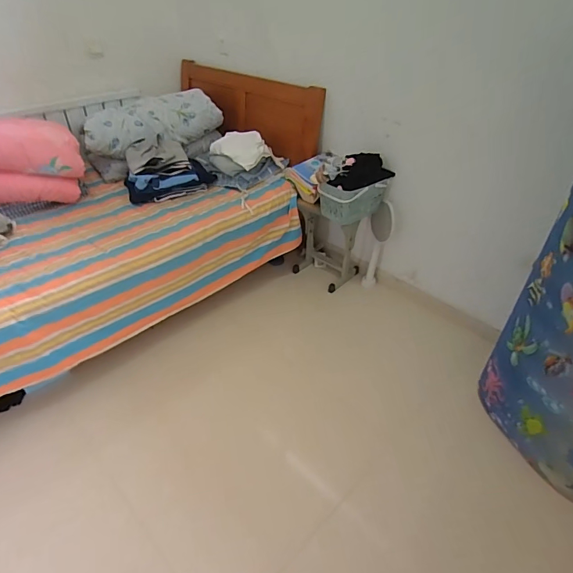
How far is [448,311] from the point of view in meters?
2.099

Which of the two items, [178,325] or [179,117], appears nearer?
[178,325]

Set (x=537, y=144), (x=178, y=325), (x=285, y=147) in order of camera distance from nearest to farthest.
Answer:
(x=537, y=144) → (x=178, y=325) → (x=285, y=147)

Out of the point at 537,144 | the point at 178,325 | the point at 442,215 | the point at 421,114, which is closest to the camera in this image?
the point at 537,144

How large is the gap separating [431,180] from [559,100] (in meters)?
0.624

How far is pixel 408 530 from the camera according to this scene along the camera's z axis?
5.104 feet

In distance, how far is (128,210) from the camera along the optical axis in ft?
6.687

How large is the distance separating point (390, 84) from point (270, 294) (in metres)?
1.269

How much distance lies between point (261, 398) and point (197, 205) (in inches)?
42.36

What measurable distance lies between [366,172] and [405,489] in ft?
4.580

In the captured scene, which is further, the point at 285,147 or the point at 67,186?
the point at 285,147

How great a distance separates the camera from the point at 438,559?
4.800 ft

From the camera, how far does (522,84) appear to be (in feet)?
4.411

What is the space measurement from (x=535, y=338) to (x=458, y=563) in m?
0.859

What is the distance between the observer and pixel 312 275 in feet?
8.018

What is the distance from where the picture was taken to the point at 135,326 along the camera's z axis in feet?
6.169

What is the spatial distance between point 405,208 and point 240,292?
1.023 metres

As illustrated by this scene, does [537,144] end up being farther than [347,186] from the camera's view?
No

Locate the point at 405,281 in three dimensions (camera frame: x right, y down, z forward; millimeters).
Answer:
(673, -28, 2257)

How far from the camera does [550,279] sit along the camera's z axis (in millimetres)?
1190

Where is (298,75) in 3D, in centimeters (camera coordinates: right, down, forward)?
(6.2, -110.0, 209.1)

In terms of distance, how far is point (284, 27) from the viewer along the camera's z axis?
200.8cm

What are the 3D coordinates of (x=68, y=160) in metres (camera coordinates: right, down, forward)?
(-1.062, -0.612, 1.949)
